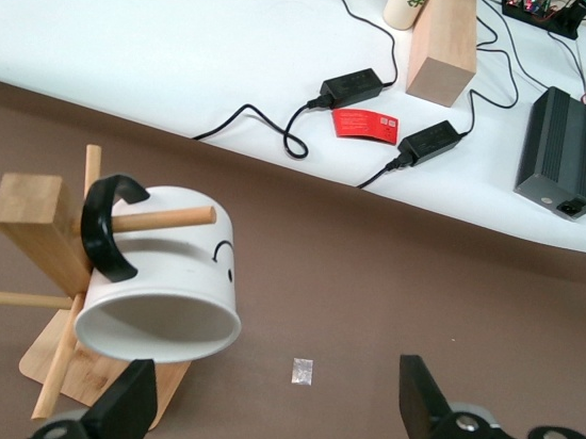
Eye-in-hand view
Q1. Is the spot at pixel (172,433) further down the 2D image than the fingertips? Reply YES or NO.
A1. YES.

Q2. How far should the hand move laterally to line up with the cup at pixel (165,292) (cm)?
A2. Probably 6.4 cm to the left.

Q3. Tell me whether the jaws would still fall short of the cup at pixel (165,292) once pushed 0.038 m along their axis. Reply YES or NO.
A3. YES

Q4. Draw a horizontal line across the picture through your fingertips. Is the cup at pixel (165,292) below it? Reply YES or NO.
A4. NO.

